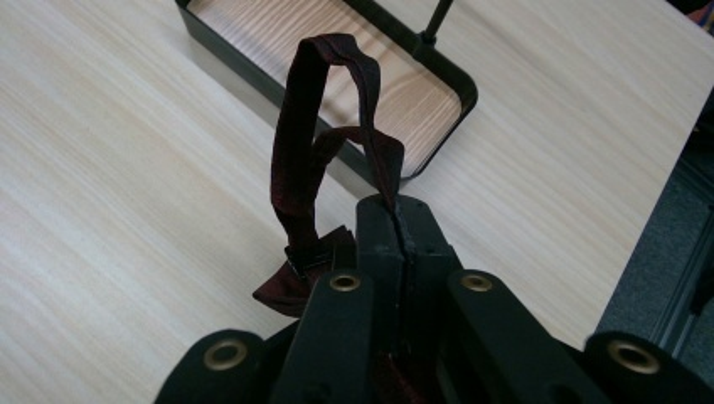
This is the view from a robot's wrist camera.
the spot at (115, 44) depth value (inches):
9.8
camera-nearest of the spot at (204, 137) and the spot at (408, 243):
spot at (408, 243)
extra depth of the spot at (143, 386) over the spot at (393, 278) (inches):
4.7
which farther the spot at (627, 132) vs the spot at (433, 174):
spot at (627, 132)
